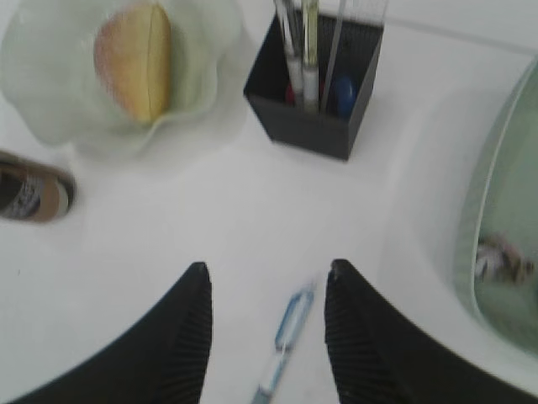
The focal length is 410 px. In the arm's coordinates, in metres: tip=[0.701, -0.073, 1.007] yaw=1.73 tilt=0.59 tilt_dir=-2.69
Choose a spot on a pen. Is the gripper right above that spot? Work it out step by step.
Pen: pixel (287, 337)
Spot straight below the gripper: (313, 252)
Offset right in the image ≈ -0.022 m
Offset up in the image ≈ -0.065 m
Image right, in the arm's axes = (cos(yaw), sin(yaw)) = (cos(1.73), sin(1.73)) = (-0.159, 0.987)
Image up, in the arm's axes = (-sin(yaw), cos(yaw)) = (-0.987, -0.159)
Move = offset right × image right + offset up × image up = -0.022 × (-0.159, 0.987) + (-0.065) × (-0.987, -0.159) = (0.068, -0.011) m
New position = tip + move = (0.701, -0.073) + (0.068, -0.011) = (0.769, -0.084) m
Length of the move = √(0.068² + (-0.011)²) = 0.069 m
Lined up (within 0.02 m)? 0.069 ≥ 0.02, so no
